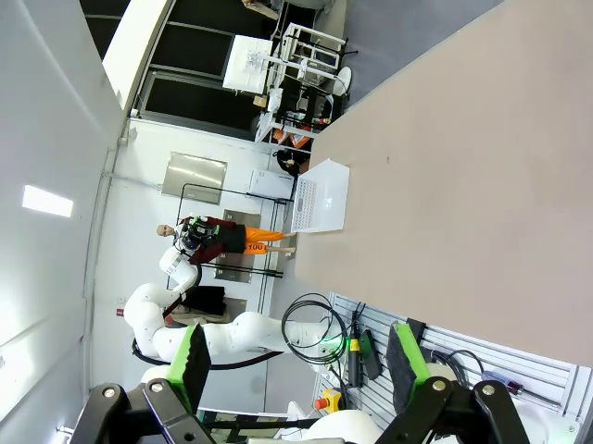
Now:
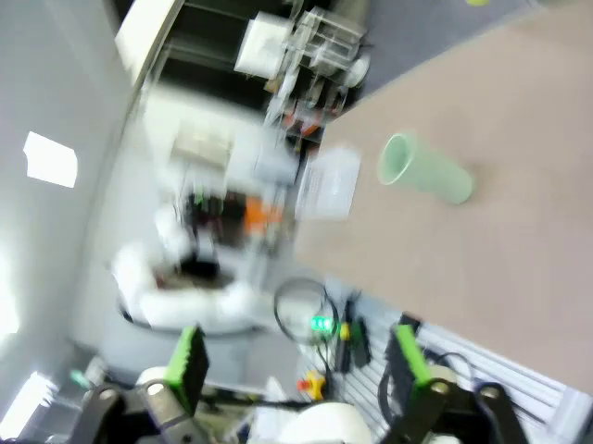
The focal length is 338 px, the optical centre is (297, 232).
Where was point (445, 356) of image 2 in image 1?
[453, 354]
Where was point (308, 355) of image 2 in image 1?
[322, 374]
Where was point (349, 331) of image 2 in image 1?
[359, 344]
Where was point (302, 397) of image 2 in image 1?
[320, 414]
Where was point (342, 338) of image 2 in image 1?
[352, 352]
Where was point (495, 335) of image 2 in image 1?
[494, 326]
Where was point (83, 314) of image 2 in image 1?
[96, 354]
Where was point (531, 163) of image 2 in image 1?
[509, 155]
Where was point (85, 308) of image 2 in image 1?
[97, 349]
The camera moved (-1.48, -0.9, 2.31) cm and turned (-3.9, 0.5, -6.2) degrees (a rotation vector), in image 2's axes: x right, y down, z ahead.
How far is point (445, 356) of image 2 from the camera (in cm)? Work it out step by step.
Match in image 1: (453, 354)
Lens distortion: too large to triangulate
Depth ≈ 65.8 cm
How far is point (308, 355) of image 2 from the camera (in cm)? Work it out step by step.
Match in image 1: (322, 374)
Lens distortion: too large to triangulate
Depth ≈ 117.9 cm
